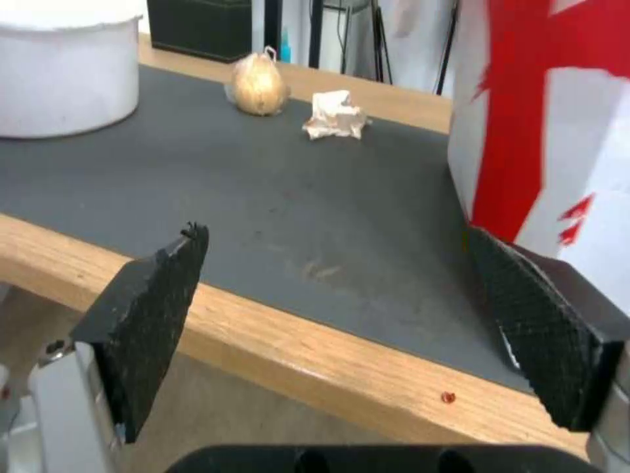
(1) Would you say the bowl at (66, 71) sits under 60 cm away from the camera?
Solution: yes
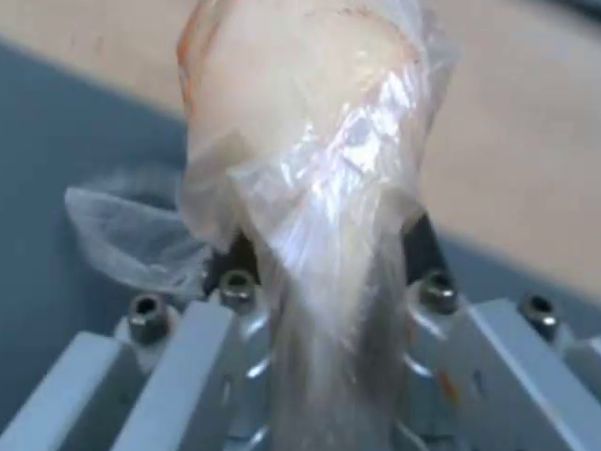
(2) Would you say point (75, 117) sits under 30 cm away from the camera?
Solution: yes
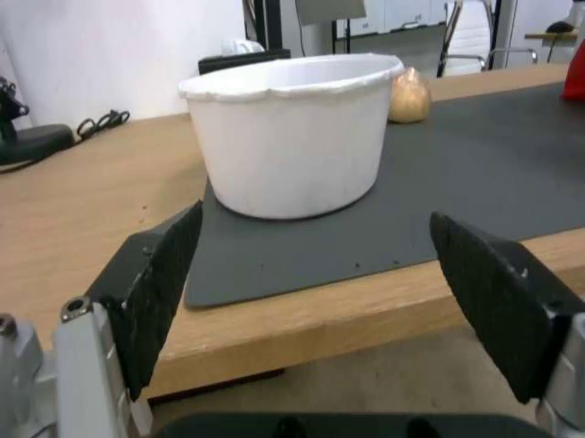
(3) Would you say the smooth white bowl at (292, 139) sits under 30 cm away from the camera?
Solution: yes
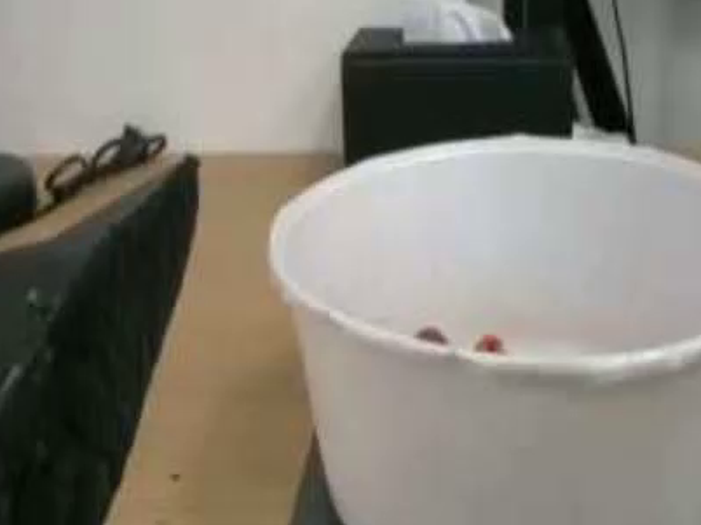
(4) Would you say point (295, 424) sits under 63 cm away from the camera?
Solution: yes
